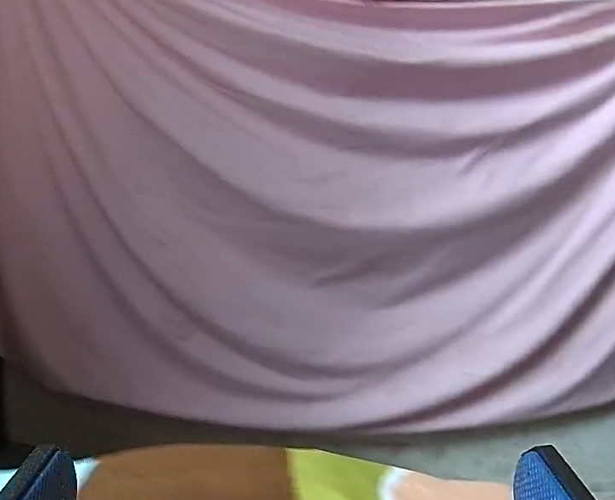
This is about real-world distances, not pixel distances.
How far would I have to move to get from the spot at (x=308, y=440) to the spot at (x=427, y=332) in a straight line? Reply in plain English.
Straight-line distance, the spot at (x=308, y=440) to the spot at (x=427, y=332): 37.6 cm.

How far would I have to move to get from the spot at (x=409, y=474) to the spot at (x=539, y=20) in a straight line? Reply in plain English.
Straight-line distance, the spot at (x=409, y=474) to the spot at (x=539, y=20): 108.5 cm.

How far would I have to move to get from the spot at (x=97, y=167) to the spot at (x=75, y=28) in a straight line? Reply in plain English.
Straight-line distance, the spot at (x=97, y=167) to the spot at (x=75, y=28): 31.2 cm.

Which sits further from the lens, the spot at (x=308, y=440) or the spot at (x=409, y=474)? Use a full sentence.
Ranking the spot at (x=409, y=474) and the spot at (x=308, y=440) by depth, the farther comes out as the spot at (x=308, y=440).

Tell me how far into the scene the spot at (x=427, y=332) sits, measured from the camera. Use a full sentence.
From the look of it, the spot at (x=427, y=332) is 109.1 cm from the camera.

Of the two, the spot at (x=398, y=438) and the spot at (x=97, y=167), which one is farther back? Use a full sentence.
Out of the spot at (x=398, y=438) and the spot at (x=97, y=167), the one further from the camera is the spot at (x=398, y=438).

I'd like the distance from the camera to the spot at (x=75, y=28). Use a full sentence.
Relative to the camera, the spot at (x=75, y=28) sits at a depth of 94.5 cm.

